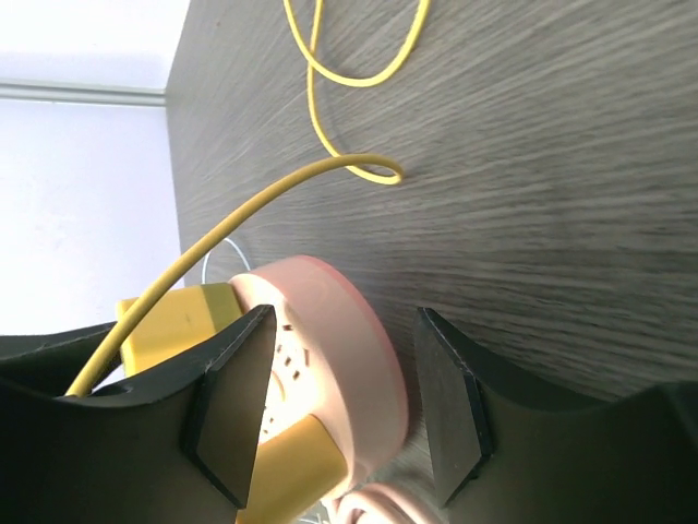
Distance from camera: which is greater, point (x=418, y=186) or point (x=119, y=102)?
Point (x=119, y=102) is the more distant one.
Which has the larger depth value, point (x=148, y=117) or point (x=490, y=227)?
Farther: point (x=148, y=117)
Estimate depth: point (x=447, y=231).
That's 14.6 centimeters.
